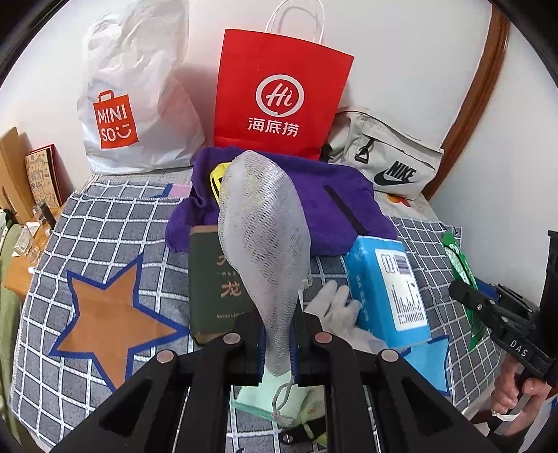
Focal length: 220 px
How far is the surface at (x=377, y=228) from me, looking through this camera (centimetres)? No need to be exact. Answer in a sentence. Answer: The surface at (x=377, y=228) lies at roughly 36 cm from the camera.
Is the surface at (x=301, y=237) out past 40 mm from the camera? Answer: yep
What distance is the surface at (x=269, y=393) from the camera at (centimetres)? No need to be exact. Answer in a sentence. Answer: The z-distance from the camera to the surface at (x=269, y=393) is 17 cm.
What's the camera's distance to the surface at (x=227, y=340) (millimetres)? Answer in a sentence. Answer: The depth of the surface at (x=227, y=340) is 71 mm.
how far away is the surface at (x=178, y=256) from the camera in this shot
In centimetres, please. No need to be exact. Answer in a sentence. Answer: The estimated depth of the surface at (x=178, y=256) from the camera is 26 cm.
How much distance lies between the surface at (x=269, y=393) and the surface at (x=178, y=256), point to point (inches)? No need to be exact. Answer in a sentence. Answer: The segment joining the surface at (x=269, y=393) and the surface at (x=178, y=256) has a length of 8 in.
